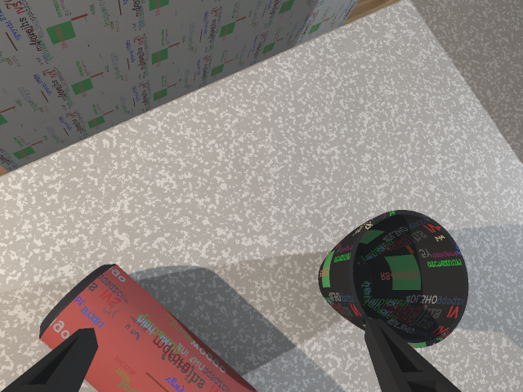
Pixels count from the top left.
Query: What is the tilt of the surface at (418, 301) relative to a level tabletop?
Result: 80 deg
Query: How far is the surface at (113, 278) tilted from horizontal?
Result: 53 deg
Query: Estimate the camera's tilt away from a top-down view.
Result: 20 deg
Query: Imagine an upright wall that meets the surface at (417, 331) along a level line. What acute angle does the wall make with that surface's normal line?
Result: 83 deg
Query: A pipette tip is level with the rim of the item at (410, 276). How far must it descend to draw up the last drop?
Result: 0.077 metres
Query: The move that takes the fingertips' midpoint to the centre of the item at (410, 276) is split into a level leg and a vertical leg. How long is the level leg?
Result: 0.113 metres
